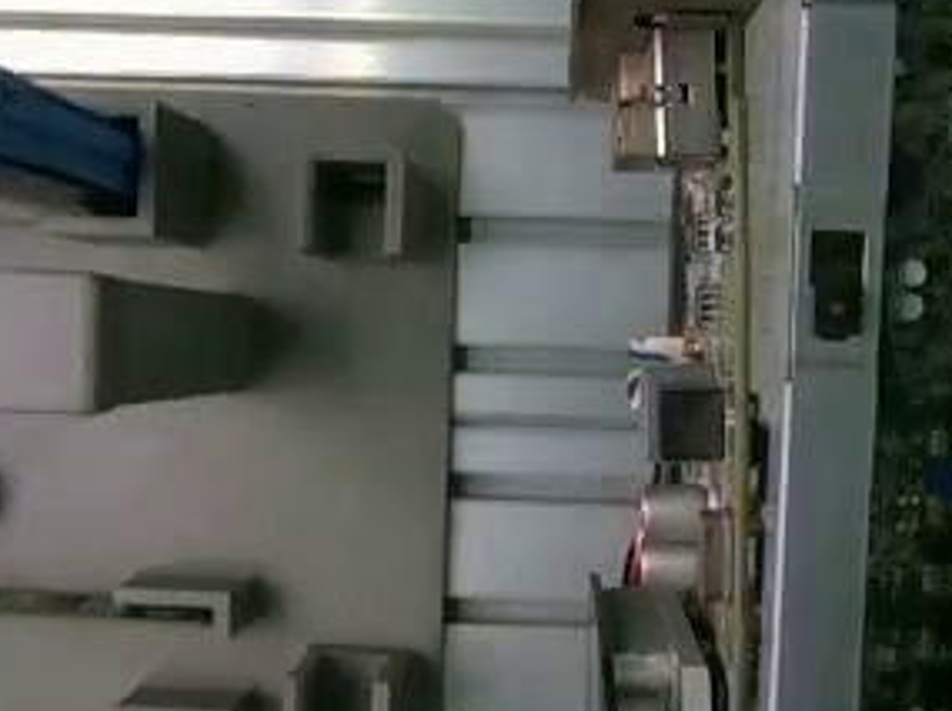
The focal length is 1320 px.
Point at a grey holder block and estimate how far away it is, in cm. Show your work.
Location: (61, 345)
Edges: (111, 410), (117, 283)
Size in the image = √((117 − 111)² + (410 − 283)²) = 127 px
Actual size ≈ 2.7 cm
Distance from the camera = focal length × actual size ÷ size in the image = 1320 × 2.7 ÷ 127 = 28.1 cm
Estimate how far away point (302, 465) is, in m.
0.407
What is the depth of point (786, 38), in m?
0.254
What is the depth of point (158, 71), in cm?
40.4
